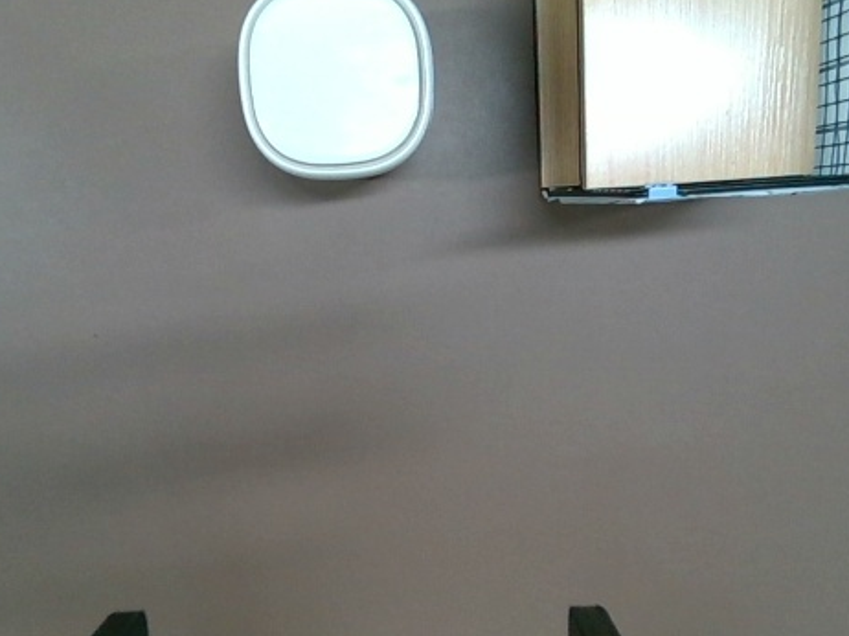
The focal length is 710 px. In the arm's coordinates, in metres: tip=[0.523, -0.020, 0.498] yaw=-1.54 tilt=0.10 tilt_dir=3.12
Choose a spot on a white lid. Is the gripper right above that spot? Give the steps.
White lid: at (335, 45)
Spot straight below the gripper: (404, 293)
Gap right in the picture ≈ -0.040 m
Gap up in the picture ≈ 0.186 m
Picture right, in the arm's axes = (cos(yaw), sin(yaw)) = (cos(-1.54), sin(-1.54)) = (0.031, -1.000)
Picture up, in the arm's axes = (-sin(yaw), cos(yaw)) = (1.000, 0.031)
Move = gap right × picture right + gap up × picture up = -0.040 × (0.031, -1.000) + 0.186 × (1.000, 0.031) = (0.185, 0.046) m
Target = tip + move = (0.523, -0.020) + (0.185, 0.046) = (0.708, 0.026) m
Length of the move = √(0.185² + 0.046²) = 0.191 m
Lined up (within 0.02 m)? 0.191 ≥ 0.02, so no
